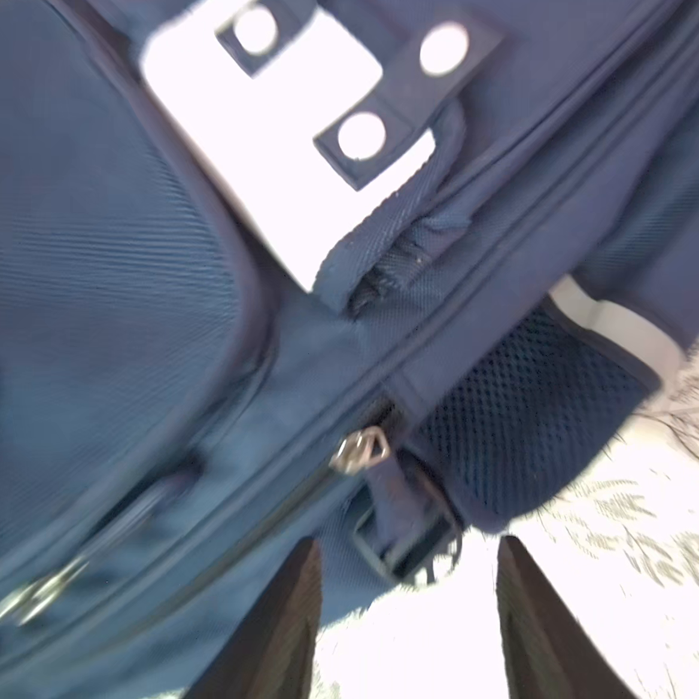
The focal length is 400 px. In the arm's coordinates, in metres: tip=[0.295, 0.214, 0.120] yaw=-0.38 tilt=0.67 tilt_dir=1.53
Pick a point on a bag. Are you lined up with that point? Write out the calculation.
Bag: pixel (117, 413)
Spot straight below the gripper: (460, 478)
Gap right in the image ≈ -0.078 m
Gap up in the image ≈ 0.033 m
Image right, in the arm's axes = (cos(yaw), sin(yaw)) = (cos(-0.38), sin(-0.38)) = (0.929, -0.371)
Image up, in the arm's axes = (-sin(yaw), cos(yaw)) = (0.371, 0.929)
Move = gap right × image right + gap up × image up = -0.078 × (0.929, -0.371) + 0.033 × (0.371, 0.929) = (-0.060, 0.060) m
Target = tip + move = (0.295, 0.214) + (-0.060, 0.060) = (0.235, 0.274) m
Distance to move = √((-0.060)² + 0.060²) = 0.085 m
Lined up (within 0.02 m)? 0.085 ≥ 0.02, so no
